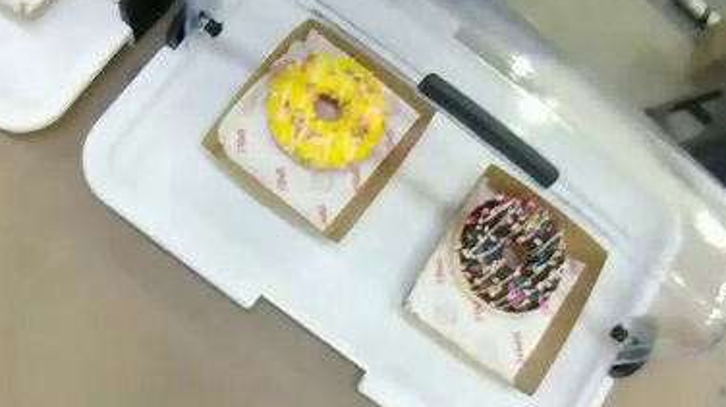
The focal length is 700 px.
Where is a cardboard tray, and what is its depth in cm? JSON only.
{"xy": [582, 255], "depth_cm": 57.5}
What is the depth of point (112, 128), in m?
0.518
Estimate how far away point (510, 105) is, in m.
0.389
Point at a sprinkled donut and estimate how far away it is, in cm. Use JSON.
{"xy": [508, 242], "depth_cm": 54.0}
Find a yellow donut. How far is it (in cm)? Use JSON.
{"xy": [329, 103], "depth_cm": 54.4}
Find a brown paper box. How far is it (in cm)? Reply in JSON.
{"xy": [354, 207], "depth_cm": 55.3}
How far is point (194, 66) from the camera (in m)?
0.550
